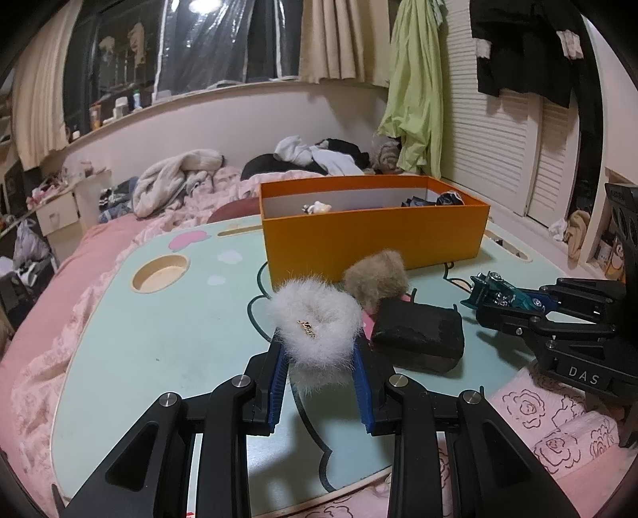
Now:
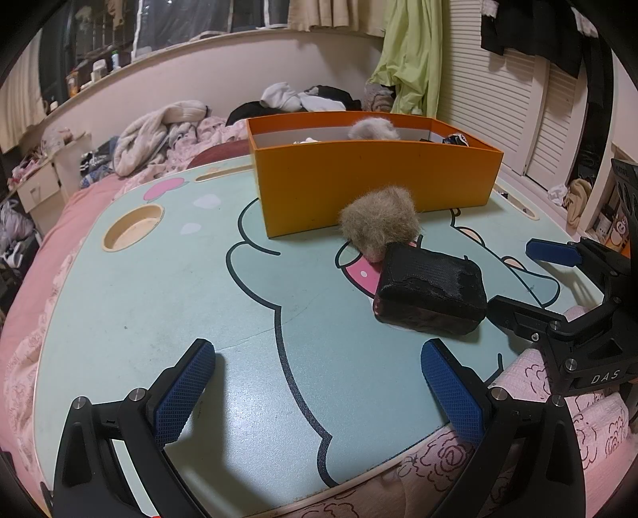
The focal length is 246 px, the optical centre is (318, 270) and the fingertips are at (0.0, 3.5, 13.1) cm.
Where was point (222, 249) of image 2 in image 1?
[243, 301]
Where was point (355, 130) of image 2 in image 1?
[357, 194]
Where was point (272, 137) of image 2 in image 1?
[283, 201]
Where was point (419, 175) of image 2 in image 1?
[413, 238]
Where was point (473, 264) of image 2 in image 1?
[456, 312]
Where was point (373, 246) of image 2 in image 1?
[370, 300]
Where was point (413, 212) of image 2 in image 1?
[403, 271]
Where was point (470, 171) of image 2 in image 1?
[460, 227]
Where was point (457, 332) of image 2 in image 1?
[440, 369]
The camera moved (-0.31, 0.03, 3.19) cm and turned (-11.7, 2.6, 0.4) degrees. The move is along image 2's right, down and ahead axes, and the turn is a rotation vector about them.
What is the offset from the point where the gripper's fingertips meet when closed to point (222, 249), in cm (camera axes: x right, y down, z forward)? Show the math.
Same point in image 1: (243, 301)
Lens distortion: too large to triangulate
Depth ≈ 16.7 cm
Right of the camera ≈ -6.9 cm
Down from the camera ≈ -1.5 cm
Offset = (right, down, depth) - fingertips = (-6.9, -1.5, 16.7) - (0.0, 3.5, 13.1) = (-6.9, -5.0, 3.6) cm
Between the fingers? no
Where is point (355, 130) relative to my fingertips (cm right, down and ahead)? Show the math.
Same point in image 1: (357, 194)
Lens distortion: too large to triangulate
Depth ≈ 23.2 cm
Right of the camera ≈ 3.9 cm
Down from the camera ≈ -15.0 cm
Offset = (right, down, depth) - fingertips = (3.9, -15.0, 23.2) - (0.0, 3.5, 13.1) = (3.9, -18.5, 10.1) cm
Between the fingers? no
